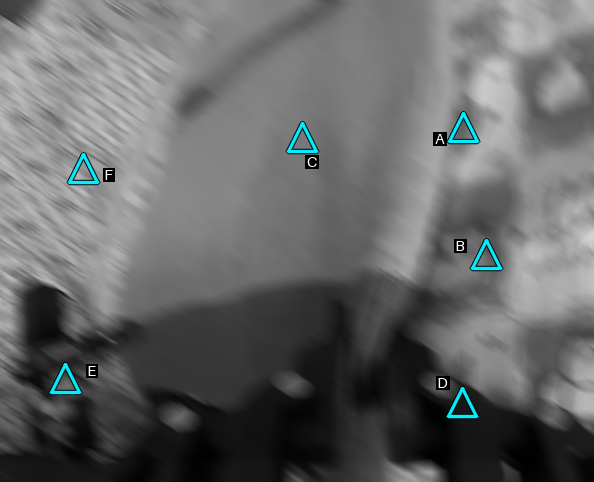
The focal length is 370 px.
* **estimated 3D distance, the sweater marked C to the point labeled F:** 823 mm.
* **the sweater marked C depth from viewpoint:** 224 mm.
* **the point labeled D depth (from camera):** 68 mm.
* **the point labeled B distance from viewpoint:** 87 mm.
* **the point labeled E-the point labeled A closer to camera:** The point labeled A.
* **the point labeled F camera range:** 819 mm.
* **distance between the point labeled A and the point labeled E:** 463 mm.
